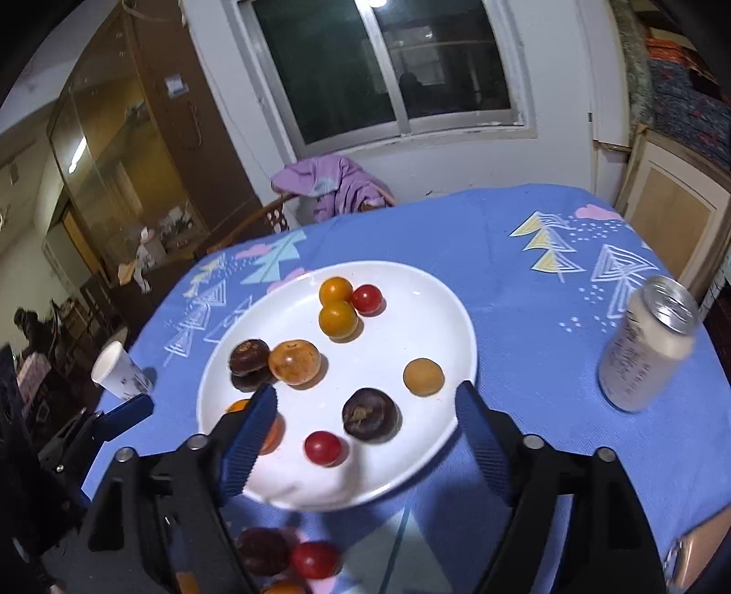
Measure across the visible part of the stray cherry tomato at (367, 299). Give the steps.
Physical span ~ 3.0 cm
Edge pixels: (356, 288), (378, 310)
Span in the image = sqrt((378 - 356)**2 + (310 - 288)**2) = 31 px
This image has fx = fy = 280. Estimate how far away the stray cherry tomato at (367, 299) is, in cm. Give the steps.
Depth = focal length * physical span / span in the image = 280 * 3.0 / 31 = 27.1 cm
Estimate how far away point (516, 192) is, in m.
0.393
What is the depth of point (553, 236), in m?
0.291
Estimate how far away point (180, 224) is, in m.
1.317
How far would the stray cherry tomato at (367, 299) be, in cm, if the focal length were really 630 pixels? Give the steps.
Depth = focal length * physical span / span in the image = 630 * 3.0 / 31 = 61.0 cm
